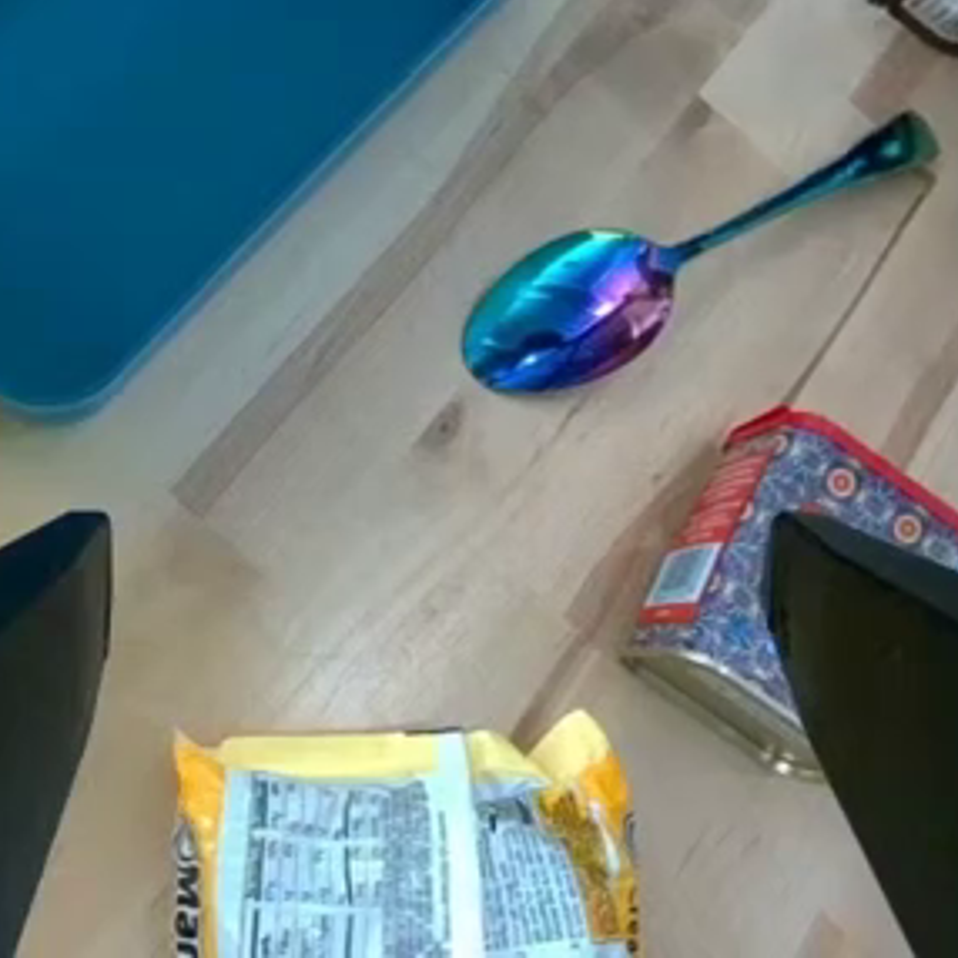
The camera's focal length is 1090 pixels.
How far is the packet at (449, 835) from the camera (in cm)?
27.0
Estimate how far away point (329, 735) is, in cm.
28.7
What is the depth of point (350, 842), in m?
0.25
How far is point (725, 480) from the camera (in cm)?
30.9
